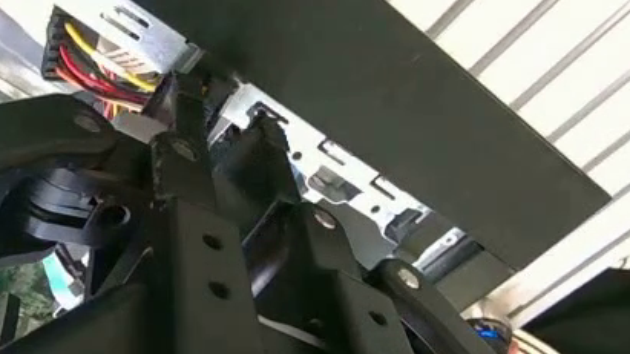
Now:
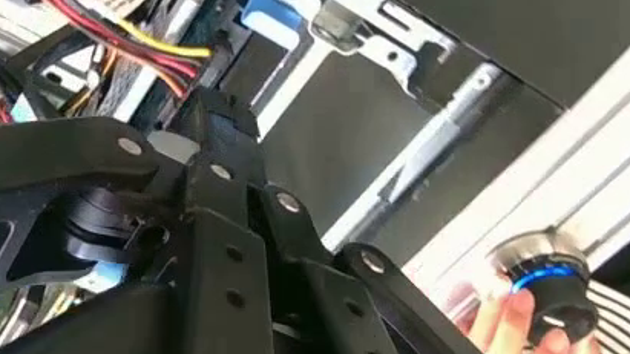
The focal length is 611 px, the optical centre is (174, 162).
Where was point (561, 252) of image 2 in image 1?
[489, 316]
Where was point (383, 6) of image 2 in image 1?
[375, 180]
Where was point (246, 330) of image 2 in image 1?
on the gripper
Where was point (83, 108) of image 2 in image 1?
hidden
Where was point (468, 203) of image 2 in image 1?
hidden
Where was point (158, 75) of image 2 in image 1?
hidden
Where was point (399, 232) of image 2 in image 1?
hidden
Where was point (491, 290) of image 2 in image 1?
hidden
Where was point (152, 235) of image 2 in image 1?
moved
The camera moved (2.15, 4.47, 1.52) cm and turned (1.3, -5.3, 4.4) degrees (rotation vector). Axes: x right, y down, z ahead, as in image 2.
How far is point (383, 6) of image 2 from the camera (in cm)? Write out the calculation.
In image 1: (375, 180)
Lens distortion: small
Corrected for the turn = (375, 180) rotated by (-1.3, 5.3, -4.4) degrees = (441, 177)
Disparity in y = 177 - 6 = 171 px
Pixels from centre = 177 - 162 = 15 px
Depth = (focal length × move down - pixels from centre × move ahead) / disparity = (611 × 4.47 - 15 × 1.52) / 171 = (2731.17 - 22.8) / 171 = 2708.37 / 171 = 15.8 cm
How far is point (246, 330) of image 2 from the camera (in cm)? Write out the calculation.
In image 1: it moves with the camera, so can't triangulate
Depth by eye ≈ 7.6 cm
